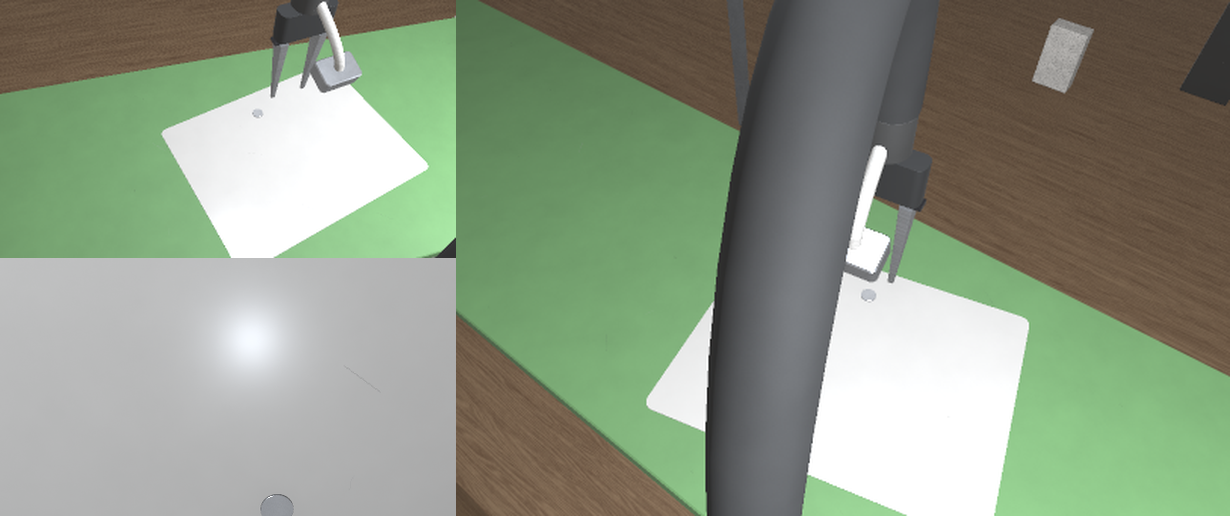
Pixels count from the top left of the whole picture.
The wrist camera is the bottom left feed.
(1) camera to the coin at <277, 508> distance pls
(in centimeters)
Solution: 24.4 cm
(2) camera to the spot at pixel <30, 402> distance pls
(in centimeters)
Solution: 23.6 cm
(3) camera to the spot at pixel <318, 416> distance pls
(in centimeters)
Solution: 23.1 cm
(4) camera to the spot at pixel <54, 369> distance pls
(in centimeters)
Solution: 23.1 cm
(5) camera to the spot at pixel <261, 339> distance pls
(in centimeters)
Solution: 22.2 cm
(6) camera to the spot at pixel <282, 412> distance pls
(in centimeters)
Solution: 23.1 cm
